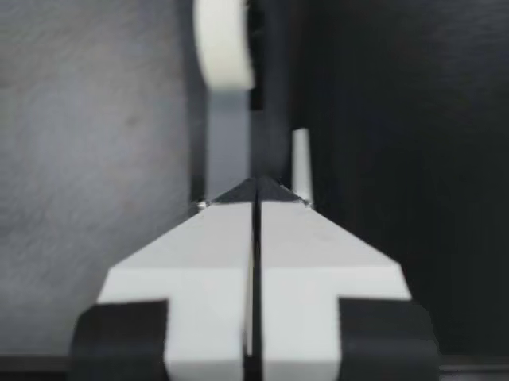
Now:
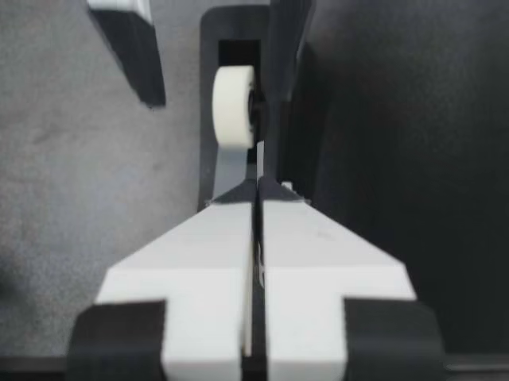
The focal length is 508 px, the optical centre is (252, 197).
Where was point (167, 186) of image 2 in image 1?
[147, 144]
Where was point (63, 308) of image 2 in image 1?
[35, 299]
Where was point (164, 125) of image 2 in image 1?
[136, 66]
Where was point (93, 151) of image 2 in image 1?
[50, 105]
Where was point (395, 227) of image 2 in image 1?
[438, 178]
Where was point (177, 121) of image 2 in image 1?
[153, 59]
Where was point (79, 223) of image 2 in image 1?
[42, 196]
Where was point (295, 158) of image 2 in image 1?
[306, 98]
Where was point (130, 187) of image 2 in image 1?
[101, 148]
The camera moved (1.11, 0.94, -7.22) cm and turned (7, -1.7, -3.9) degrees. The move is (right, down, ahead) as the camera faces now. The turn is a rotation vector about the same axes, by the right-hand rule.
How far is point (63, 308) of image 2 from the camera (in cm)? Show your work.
Same point in image 1: (35, 299)
Lens distortion: small
Corrected for the turn = (35, 299) rotated by (-7, 1.7, 3.9) degrees = (38, 349)
Shift in y = 349 - 308 = 41 px
Pixels from centre = 349 - 197 = 152 px
Depth = (focal length * move down - pixels from centre * move ahead) / shift = (508 * 0.94 - 152 * (-7.22)) / 41 = (477.52 - (-1097.44)) / 41 = 1574.96 / 41 = 38.4 cm
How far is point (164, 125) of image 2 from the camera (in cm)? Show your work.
Same point in image 1: (136, 66)
Lens distortion: small
Corrected for the turn = (136, 66) rotated by (-7, 1.7, 3.9) degrees = (161, 124)
Shift in x = 161 - 164 = -3 px, too small to triangulate
Estimated depth ≈ 38.4 cm
